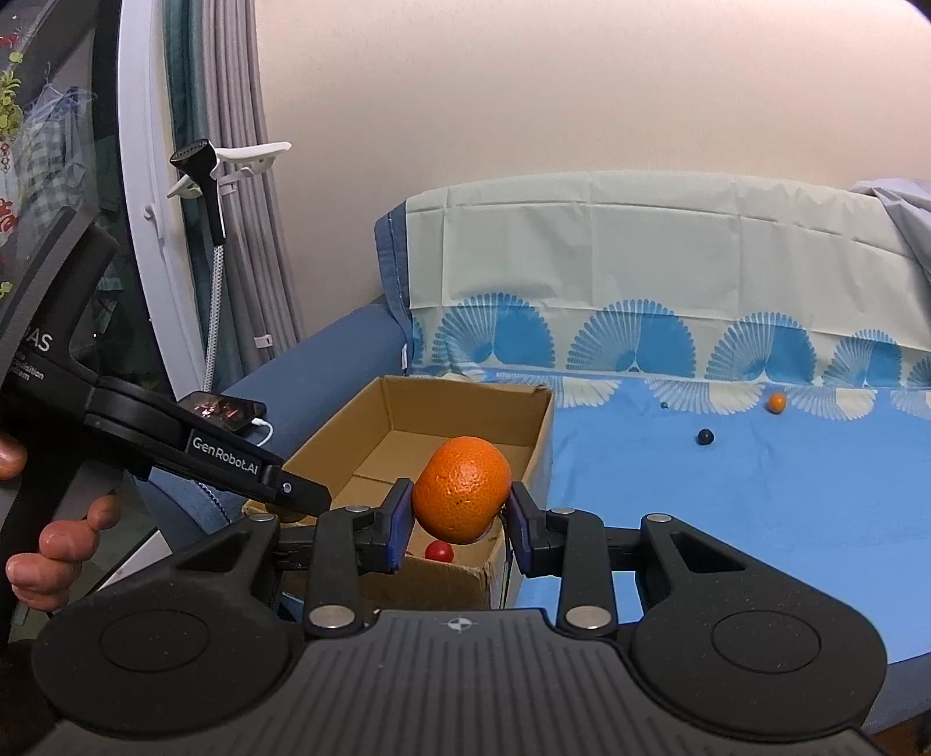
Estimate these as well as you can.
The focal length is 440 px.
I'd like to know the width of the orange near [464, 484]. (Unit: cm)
roughly 2.5 cm
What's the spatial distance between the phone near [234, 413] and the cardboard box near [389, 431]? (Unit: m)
roughly 0.267 m
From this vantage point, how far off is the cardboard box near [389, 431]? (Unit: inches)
I'd say 28.2 in.
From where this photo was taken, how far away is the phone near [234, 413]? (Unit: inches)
20.8 in from the camera.
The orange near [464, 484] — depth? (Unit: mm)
About 122 mm.
